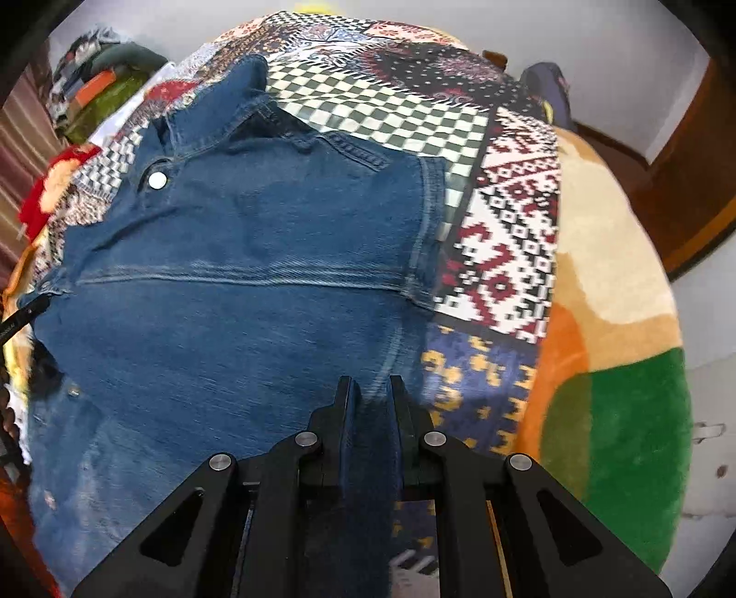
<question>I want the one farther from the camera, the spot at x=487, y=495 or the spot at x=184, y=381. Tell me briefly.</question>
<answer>I think the spot at x=184, y=381.</answer>
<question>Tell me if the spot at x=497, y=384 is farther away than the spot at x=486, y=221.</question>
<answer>nope</answer>
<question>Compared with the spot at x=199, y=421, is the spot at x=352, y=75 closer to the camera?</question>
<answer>nope</answer>
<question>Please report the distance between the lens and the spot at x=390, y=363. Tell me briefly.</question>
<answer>Roughly 5.2 inches from the viewpoint.</answer>
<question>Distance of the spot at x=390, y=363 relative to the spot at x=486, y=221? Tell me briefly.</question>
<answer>They're about 4.6 inches apart.</answer>
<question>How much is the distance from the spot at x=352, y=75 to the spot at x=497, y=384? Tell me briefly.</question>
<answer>approx 13.0 inches</answer>
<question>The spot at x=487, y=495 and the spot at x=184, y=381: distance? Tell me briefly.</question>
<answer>About 5.9 inches apart.</answer>
